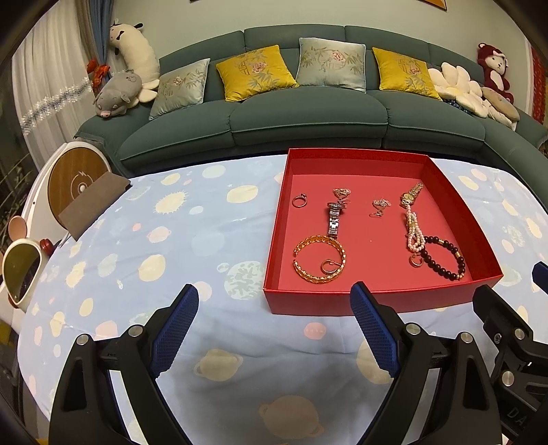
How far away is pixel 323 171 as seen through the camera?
1.089 ft

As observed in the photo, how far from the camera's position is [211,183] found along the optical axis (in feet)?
1.199

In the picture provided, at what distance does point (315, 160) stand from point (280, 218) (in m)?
0.152

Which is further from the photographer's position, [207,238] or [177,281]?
[207,238]

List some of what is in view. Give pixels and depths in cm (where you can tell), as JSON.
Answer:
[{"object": "white-framed mirror", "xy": [19, 270]}, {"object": "ring", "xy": [299, 202]}, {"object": "gold watch", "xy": [410, 196], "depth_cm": 26.5}, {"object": "gold bangle", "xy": [320, 258]}, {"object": "brown card", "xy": [92, 209], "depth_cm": 36.2}, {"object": "silver watch", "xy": [334, 219], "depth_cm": 25.1}]

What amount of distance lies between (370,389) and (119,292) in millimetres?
302

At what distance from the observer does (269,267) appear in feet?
0.548

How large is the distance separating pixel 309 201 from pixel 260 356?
208 millimetres

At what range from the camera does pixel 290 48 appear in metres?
1.014

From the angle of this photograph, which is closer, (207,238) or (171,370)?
(171,370)

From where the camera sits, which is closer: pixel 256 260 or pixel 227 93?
pixel 256 260

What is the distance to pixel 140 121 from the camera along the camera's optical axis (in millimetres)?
1040

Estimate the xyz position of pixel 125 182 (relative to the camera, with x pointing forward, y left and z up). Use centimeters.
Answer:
(42.5, 37.5, 11.9)

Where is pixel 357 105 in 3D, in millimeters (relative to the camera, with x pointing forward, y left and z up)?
(756, -354, 539)

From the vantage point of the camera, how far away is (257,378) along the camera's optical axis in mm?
145

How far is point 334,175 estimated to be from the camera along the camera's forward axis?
0.331 metres

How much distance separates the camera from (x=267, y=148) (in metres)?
0.897

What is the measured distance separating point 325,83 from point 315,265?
118.3 centimetres
